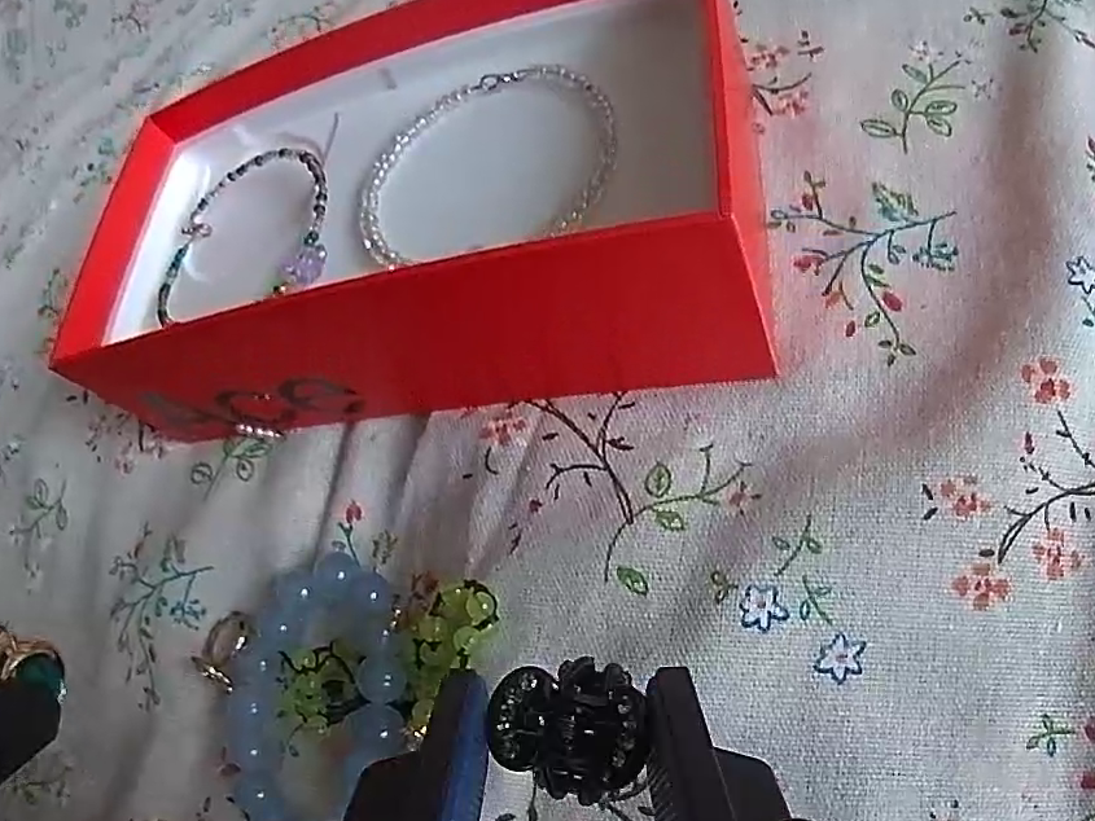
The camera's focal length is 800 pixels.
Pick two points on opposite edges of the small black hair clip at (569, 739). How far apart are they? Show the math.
Actual span ≈ 2.1 cm
Opposite edges: (569, 661), (569, 797)
Apparent span = 797 − 661 = 136 px
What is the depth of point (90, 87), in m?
0.358
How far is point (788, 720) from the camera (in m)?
0.142
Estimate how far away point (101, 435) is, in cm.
23.6
